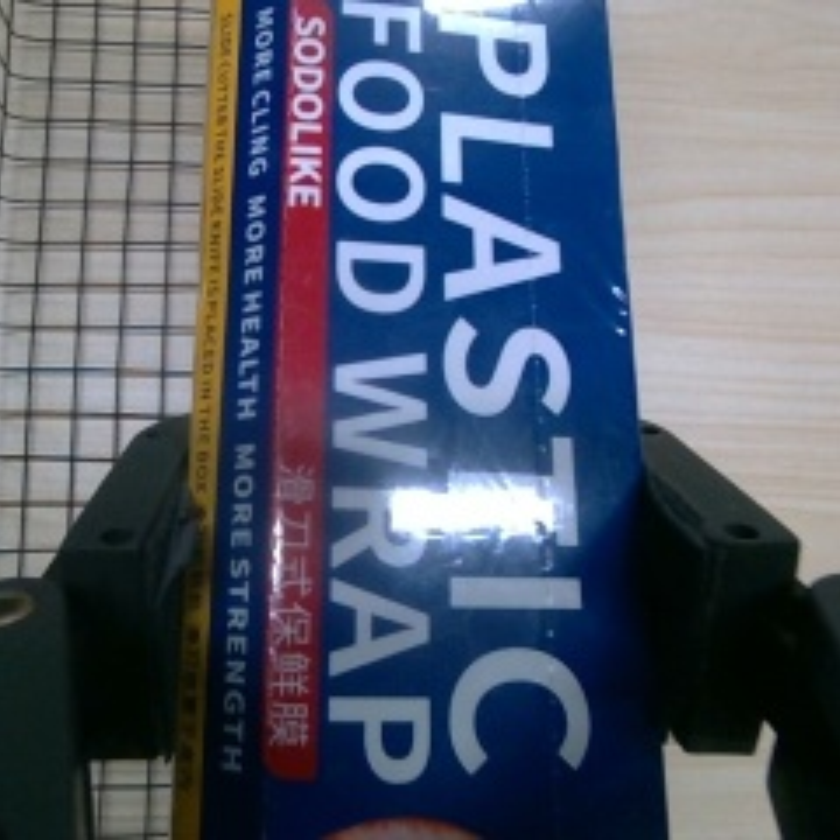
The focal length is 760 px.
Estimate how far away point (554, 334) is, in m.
0.09
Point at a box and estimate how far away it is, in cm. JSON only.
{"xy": [418, 691], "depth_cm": 7.7}
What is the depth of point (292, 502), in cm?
8.1
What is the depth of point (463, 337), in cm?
8.7
